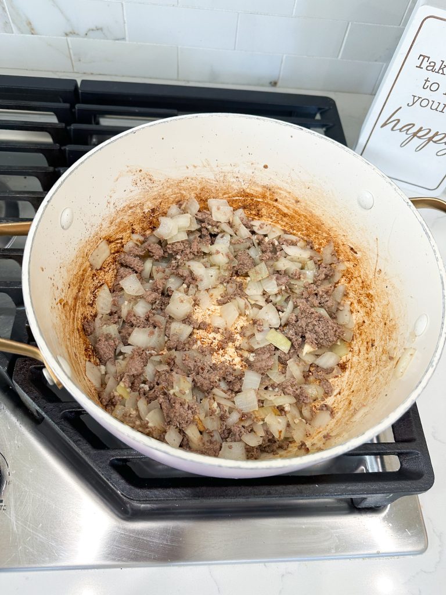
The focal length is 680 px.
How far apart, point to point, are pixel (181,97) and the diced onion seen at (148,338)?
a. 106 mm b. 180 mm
b
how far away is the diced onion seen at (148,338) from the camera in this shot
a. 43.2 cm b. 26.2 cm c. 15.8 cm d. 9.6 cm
a
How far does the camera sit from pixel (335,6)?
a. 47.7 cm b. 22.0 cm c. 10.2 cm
a
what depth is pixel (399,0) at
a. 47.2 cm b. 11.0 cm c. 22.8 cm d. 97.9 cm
a
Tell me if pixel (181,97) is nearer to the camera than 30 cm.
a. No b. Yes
a
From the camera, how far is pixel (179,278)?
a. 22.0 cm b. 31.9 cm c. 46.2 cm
c
